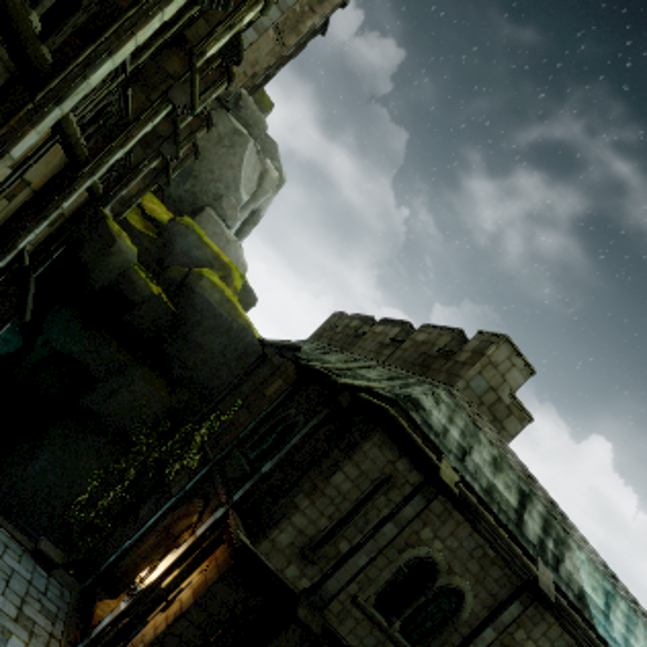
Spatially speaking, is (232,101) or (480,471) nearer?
(480,471)

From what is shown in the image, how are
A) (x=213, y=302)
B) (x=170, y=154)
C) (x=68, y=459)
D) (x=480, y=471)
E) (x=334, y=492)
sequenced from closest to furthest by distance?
(x=334, y=492) → (x=480, y=471) → (x=170, y=154) → (x=68, y=459) → (x=213, y=302)

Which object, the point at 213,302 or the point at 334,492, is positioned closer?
the point at 334,492

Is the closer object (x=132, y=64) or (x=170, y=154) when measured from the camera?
(x=132, y=64)

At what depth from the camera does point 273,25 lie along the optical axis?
35777mm

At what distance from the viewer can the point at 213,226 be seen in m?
33.8

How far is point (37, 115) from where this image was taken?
836 centimetres

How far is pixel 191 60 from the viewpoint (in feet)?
47.4

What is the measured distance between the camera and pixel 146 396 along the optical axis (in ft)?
80.7

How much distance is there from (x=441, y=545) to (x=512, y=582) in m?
2.17

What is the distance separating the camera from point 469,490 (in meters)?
15.2

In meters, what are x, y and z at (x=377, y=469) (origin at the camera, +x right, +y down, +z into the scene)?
(1.17, 3.31, 14.47)

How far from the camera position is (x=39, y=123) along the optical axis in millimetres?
8419

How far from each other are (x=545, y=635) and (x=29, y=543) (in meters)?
14.5

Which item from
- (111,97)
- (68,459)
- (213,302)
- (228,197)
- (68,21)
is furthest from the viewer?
(228,197)

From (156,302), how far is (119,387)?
3.60 meters

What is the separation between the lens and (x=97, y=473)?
22.9 m

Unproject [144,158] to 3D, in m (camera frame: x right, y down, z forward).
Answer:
(-5.48, -4.89, 20.06)

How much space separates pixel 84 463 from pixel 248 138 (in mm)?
19389

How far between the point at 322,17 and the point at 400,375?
26514 mm

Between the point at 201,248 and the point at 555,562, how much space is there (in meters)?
18.7

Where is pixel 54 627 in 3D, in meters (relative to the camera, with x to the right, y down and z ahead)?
(-7.00, 7.90, 15.76)

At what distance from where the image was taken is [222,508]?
15.9 m
